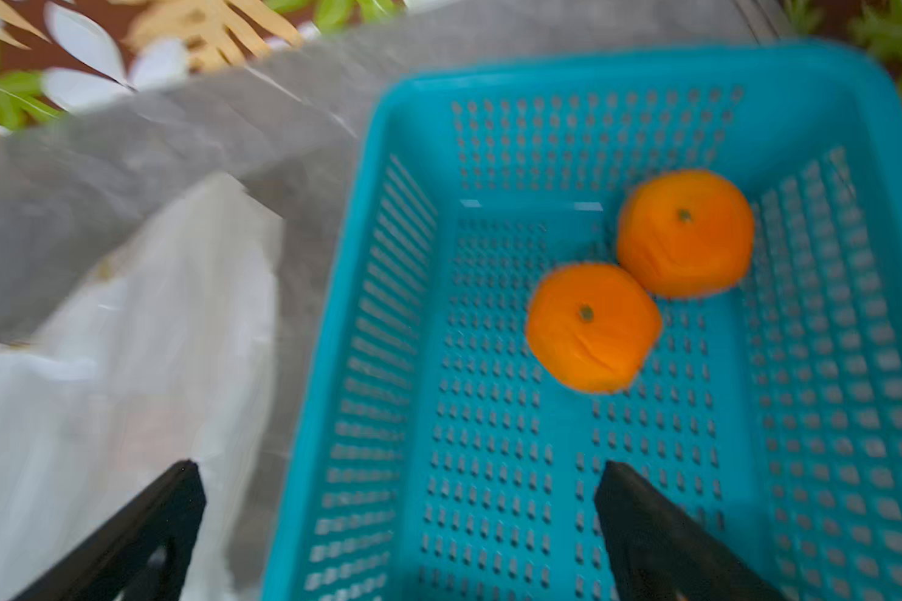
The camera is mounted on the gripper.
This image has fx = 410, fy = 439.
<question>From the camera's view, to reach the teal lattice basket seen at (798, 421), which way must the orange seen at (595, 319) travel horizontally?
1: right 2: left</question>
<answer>1: right</answer>
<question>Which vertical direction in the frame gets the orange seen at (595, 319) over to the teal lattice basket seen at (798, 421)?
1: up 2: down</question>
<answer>2: down</answer>
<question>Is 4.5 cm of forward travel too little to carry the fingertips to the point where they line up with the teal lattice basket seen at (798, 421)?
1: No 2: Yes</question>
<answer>2: Yes</answer>
